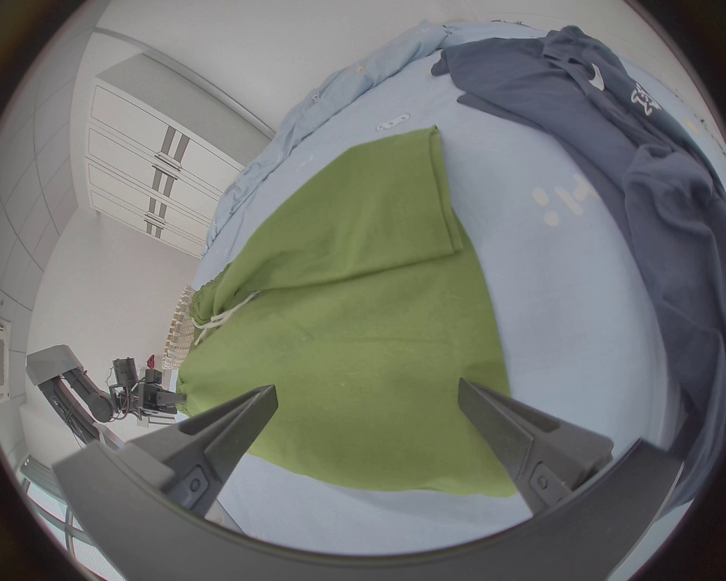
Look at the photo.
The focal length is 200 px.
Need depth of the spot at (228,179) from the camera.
113.4 cm.
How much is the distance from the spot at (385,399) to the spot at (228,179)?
166.2 cm.
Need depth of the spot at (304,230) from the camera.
15.5 cm.
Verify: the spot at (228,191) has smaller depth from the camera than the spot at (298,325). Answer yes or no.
No.
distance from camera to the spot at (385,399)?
10.6 cm.
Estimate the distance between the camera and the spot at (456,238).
10.4 cm.
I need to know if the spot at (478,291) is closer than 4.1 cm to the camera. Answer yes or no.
No.
